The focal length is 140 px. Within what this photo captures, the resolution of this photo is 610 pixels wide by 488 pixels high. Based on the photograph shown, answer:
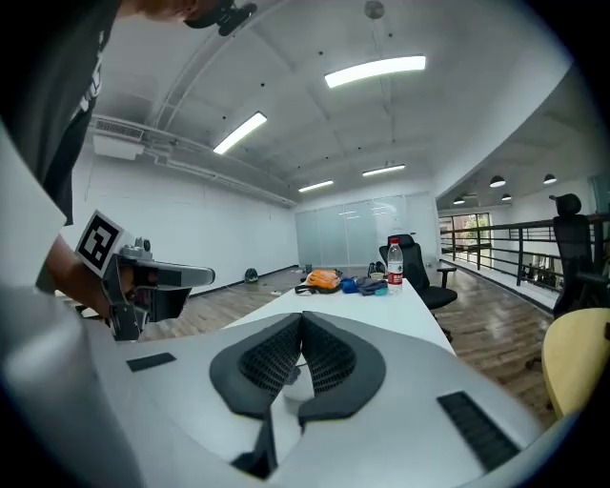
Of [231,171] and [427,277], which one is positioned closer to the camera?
[427,277]

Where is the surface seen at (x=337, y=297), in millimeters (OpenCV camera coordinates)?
(155, 247, 607)

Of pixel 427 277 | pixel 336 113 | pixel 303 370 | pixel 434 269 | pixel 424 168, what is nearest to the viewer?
pixel 303 370

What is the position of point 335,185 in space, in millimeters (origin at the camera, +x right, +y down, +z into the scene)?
(1251, -2227, 5359)

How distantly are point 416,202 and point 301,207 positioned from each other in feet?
14.180

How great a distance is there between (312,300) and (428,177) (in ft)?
18.871

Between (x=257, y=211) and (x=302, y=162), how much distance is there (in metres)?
2.265

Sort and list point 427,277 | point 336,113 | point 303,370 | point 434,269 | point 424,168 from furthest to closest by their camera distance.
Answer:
1. point 424,168
2. point 434,269
3. point 336,113
4. point 427,277
5. point 303,370

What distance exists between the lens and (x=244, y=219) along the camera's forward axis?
420.7 cm

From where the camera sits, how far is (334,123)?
283.0cm

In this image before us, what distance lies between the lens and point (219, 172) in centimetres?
312.4

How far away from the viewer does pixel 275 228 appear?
5.351 m

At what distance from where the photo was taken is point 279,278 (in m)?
4.242

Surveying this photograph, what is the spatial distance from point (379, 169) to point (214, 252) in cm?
499.4

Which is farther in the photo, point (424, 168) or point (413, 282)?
point (424, 168)

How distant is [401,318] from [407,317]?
0.061 ft

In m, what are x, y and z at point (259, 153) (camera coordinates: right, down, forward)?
(-1.289, -2.634, 3.817)

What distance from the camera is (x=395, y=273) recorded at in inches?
21.41

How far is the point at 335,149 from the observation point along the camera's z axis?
3.908 meters

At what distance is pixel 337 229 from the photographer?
17.393ft

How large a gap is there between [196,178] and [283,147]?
2.484 meters

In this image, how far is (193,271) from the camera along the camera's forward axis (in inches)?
6.28

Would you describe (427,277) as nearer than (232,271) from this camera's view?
Yes
